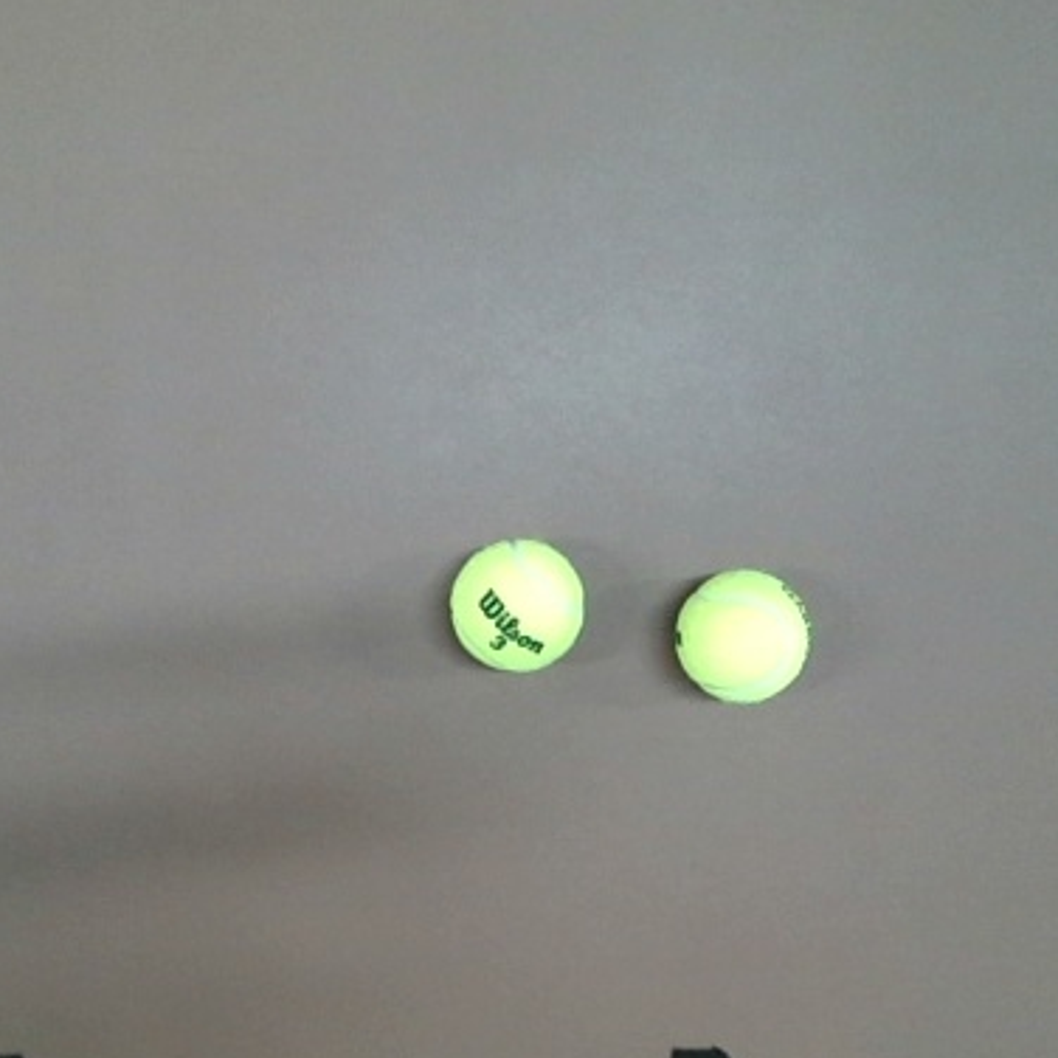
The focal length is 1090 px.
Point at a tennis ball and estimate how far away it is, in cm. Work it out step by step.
Pixel: (519, 597)
Edges: (451, 606), (581, 606)
Size in pixels = 581 - 451 = 130 px
Real size ≈ 6.4 cm
Depth = focal length × real size / size in pixels = 1090 × 6.4 / 130 = 53.7 cm
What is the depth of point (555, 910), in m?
0.621
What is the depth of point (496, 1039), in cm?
63.5
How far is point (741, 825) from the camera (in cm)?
61.1
